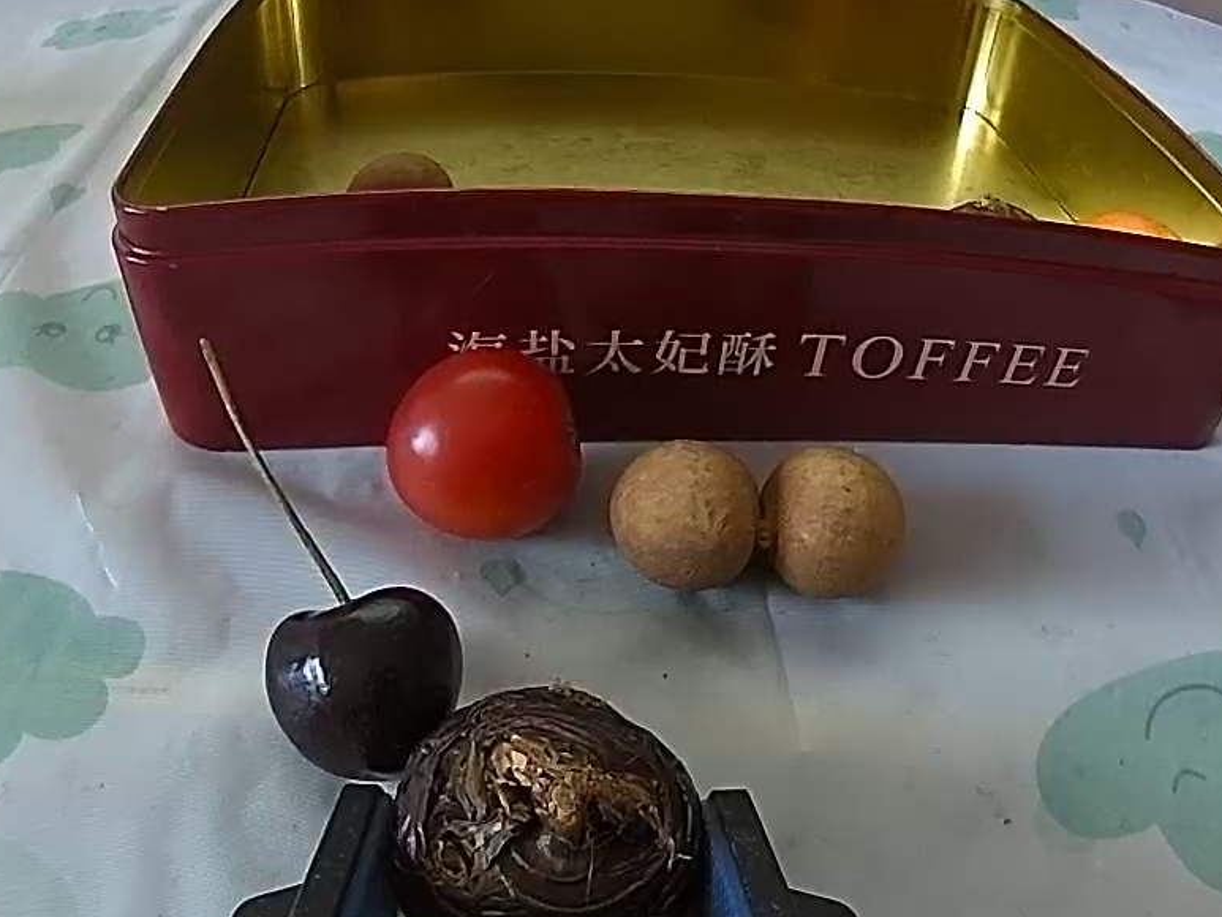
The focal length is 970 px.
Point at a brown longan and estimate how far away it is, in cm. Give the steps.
Pixel: (680, 514)
Opposite edges: (609, 516), (758, 516)
Size in the image = 758 − 609 = 149 px
True size ≈ 2.3 cm
Distance from the camera = focal length × true size / size in the image = 970 × 2.3 / 149 = 15.0 cm
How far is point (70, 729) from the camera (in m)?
0.14
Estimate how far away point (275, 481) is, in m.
0.17
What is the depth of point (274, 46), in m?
0.26
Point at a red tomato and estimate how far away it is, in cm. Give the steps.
Pixel: (478, 443)
Opposite edges: (386, 444), (577, 444)
Size in the image = 577 − 386 = 191 px
True size ≈ 3.0 cm
Distance from the camera = focal length × true size / size in the image = 970 × 3.0 / 191 = 15.2 cm
